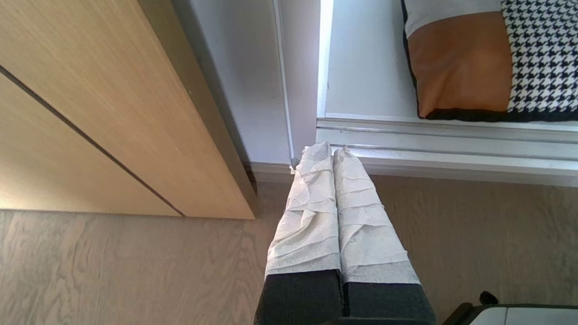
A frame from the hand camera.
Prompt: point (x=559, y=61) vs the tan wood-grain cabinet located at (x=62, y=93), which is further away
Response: Point (x=559, y=61) sits farther back.

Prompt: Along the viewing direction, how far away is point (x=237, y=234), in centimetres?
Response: Its depth is about 74.3 cm.

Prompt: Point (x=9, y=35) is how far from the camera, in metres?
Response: It's about 0.268 m away.

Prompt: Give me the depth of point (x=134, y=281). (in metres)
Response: Around 0.708 m.

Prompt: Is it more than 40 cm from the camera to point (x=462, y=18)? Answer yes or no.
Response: Yes.

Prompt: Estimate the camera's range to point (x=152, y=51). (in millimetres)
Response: 272 mm from the camera.

